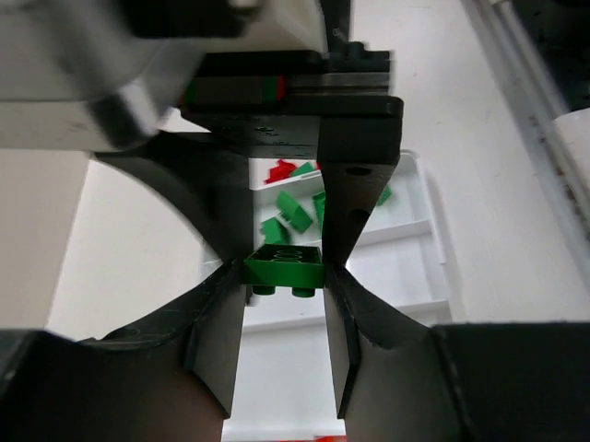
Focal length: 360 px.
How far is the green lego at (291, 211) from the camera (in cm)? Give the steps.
True span ~ 5.2 cm
Edges: (277, 197), (308, 228)
Apparent span = sqrt((308 - 277)**2 + (228 - 197)**2) = 44 px
Depth = focal length * true span / apparent span = 360 * 5.2 / 44 = 42.5 cm
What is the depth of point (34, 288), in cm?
54.6
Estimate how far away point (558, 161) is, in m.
0.364
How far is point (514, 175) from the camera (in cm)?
37.3
